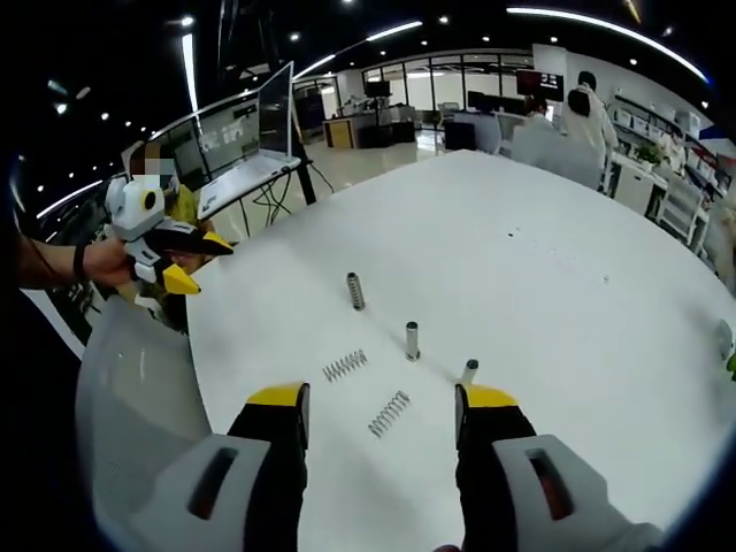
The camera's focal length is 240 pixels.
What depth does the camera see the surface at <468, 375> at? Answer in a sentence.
The distance between the lens and the surface at <468, 375> is 20.0cm.
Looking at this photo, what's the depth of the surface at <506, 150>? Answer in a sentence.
Seen from the camera, the surface at <506, 150> lies at a depth of 175.5cm.
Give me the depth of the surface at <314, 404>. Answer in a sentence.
Along the camera's viewing axis, the surface at <314, 404> is 23.9cm out.
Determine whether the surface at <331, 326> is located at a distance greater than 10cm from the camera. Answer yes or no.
yes
